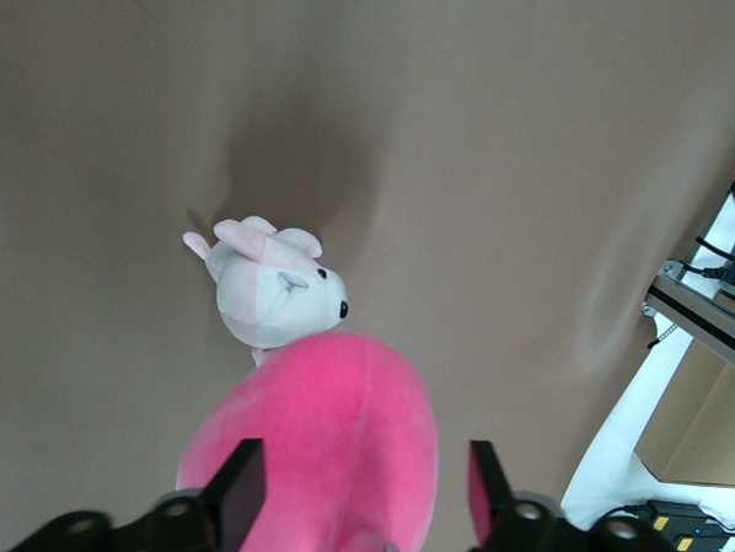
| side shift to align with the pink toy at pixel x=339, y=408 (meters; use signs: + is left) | 0.011 |
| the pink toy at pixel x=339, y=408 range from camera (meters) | 0.179 |
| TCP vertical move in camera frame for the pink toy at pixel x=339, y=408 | up |
